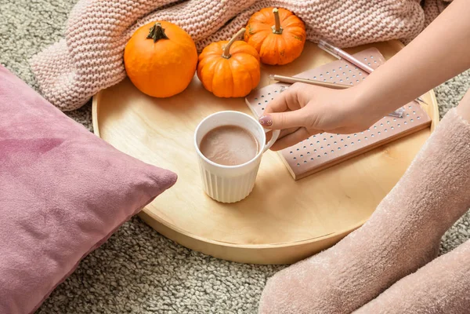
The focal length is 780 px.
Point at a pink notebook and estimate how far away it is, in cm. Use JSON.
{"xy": [332, 142], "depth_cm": 99.4}
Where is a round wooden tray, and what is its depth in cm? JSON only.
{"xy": [273, 194], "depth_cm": 97.5}
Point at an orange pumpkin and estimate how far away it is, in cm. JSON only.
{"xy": [160, 59], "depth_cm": 97.9}
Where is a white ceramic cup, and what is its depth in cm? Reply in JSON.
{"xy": [231, 174], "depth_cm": 89.0}
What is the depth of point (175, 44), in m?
0.99
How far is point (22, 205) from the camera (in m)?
0.84
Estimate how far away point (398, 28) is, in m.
1.05
